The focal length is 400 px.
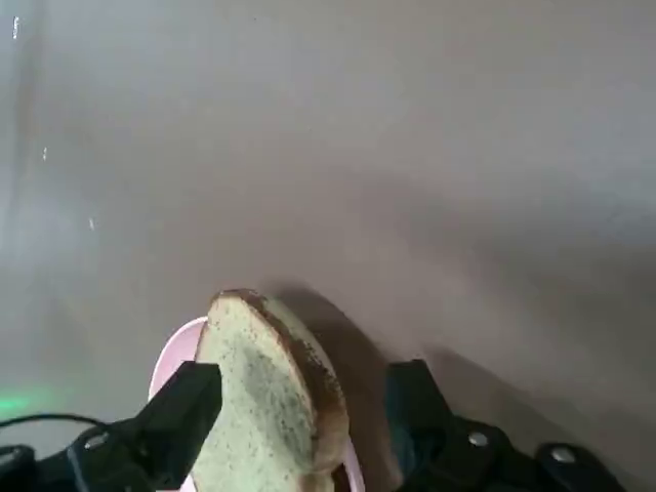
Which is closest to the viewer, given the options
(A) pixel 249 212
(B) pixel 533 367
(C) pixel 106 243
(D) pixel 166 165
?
(B) pixel 533 367

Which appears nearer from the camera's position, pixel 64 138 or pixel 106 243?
pixel 106 243

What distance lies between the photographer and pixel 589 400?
0.147 metres

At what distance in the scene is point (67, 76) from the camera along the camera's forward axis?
0.466m

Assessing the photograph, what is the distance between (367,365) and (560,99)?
14.9 centimetres

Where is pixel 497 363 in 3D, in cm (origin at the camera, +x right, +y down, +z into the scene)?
(7.1, 4.8, 16.8)

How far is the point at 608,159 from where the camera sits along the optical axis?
143mm

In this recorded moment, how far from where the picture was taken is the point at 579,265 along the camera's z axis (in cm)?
14.9

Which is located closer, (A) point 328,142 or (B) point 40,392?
(A) point 328,142

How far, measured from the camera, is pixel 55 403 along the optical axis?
0.502m

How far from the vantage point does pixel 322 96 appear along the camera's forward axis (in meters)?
0.226

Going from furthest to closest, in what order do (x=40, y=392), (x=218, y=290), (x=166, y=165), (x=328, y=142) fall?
1. (x=40, y=392)
2. (x=166, y=165)
3. (x=218, y=290)
4. (x=328, y=142)

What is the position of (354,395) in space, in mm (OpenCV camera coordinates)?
(12, 78, 214)

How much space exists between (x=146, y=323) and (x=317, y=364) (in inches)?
9.70

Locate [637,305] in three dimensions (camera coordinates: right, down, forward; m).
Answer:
(0.108, 0.020, 0.139)

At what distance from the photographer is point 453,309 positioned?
18.0cm

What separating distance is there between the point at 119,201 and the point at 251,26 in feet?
0.725

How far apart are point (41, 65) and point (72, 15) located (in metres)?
0.112

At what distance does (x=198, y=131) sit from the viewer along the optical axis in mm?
301

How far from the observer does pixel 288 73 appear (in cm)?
24.2

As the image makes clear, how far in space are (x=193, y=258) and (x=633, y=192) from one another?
0.274 meters

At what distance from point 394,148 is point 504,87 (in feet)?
0.182

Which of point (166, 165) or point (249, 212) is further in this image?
point (166, 165)
